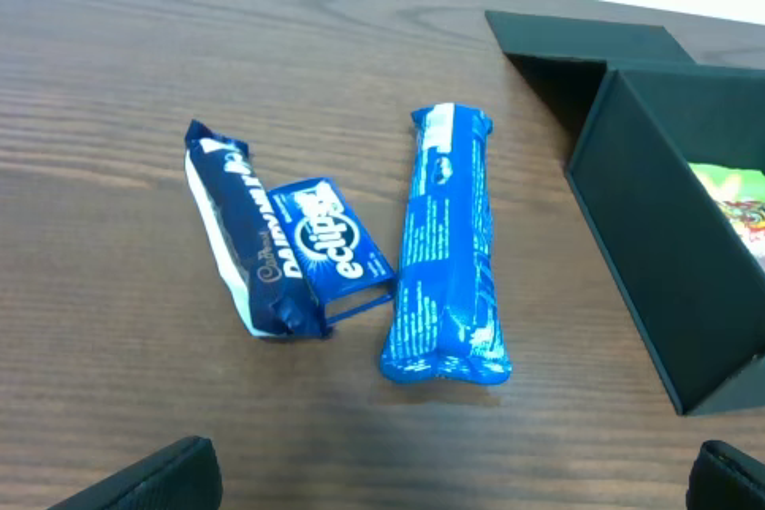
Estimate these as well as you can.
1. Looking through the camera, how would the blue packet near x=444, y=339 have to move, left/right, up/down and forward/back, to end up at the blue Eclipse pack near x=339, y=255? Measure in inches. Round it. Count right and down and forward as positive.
[-2, -1, 1]
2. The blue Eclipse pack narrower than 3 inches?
yes
